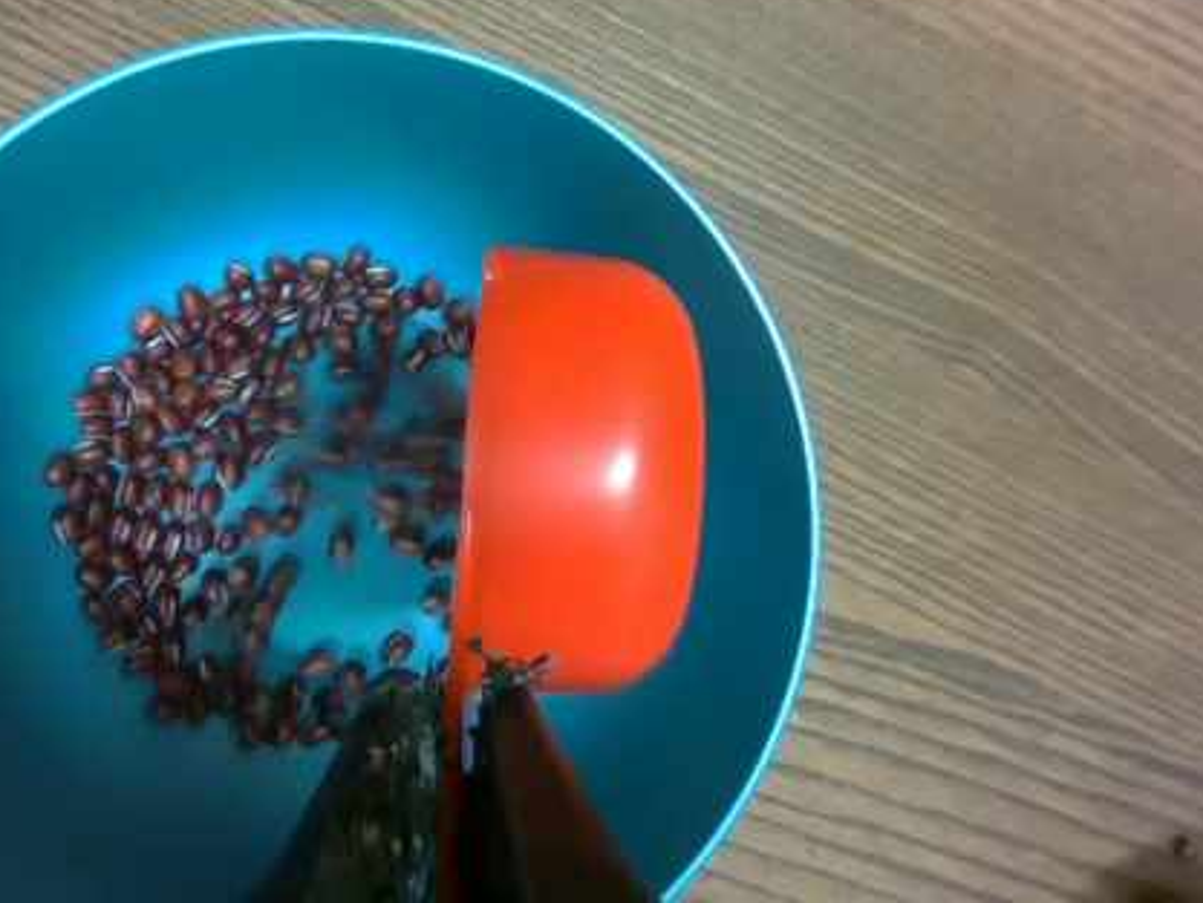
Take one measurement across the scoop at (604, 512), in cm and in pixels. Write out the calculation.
Physical size ≈ 3.0 cm
Edge pixels: (466, 502), (699, 520)
Apparent size = √((699 - 466)² + (520 - 502)²) = 234 px
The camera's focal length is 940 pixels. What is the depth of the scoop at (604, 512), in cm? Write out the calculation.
Distance from the camera = focal length × physical size / apparent size = 940 × 3.0 / 234 = 12.1 cm
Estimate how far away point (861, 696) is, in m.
0.276
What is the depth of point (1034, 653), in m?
0.288
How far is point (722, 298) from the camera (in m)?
0.172
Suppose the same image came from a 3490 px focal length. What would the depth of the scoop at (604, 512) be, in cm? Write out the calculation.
Distance from the camera = focal length × physical size / apparent size = 3490 × 3.0 / 234 = 44.7 cm
